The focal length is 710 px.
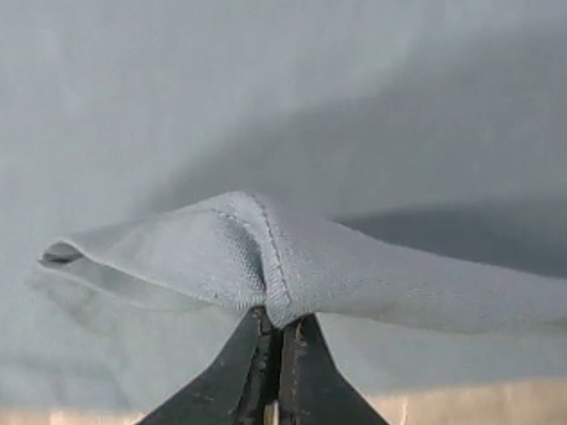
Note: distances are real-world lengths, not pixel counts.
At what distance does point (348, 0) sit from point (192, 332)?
0.503ft

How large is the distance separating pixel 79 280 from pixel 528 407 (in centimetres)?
20.0

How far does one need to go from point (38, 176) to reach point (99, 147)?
0.03 m

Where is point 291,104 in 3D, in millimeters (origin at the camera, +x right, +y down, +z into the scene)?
(3, -43, 288)

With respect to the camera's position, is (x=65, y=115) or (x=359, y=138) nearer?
(x=359, y=138)

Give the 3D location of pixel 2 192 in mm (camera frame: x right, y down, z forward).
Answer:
(-129, -9, 328)

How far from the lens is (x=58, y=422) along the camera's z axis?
0.33m

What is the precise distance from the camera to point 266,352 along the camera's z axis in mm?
115

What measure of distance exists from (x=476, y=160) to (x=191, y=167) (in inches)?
4.63

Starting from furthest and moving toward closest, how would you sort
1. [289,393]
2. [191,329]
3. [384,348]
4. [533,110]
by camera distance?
[191,329] > [384,348] > [533,110] > [289,393]

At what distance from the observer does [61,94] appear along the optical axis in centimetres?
31.6

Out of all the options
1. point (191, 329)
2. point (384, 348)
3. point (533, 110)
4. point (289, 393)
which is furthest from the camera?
point (191, 329)

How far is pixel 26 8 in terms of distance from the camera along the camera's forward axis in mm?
317

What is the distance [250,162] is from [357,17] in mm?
72

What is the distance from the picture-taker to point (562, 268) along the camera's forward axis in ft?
0.86

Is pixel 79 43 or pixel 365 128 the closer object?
pixel 365 128

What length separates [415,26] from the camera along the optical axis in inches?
10.72

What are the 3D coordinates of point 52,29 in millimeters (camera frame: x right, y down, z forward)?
(-101, -80, 314)

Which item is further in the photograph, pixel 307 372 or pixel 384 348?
pixel 384 348

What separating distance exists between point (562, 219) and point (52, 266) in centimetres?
22.0

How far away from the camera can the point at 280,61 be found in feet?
0.94

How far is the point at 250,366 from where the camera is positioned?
0.11 metres

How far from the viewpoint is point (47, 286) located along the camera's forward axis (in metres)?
0.33
